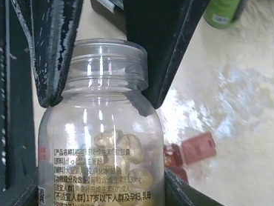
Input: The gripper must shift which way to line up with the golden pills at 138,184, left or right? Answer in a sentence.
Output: The golden pills at 138,184 is positioned to the gripper's right.
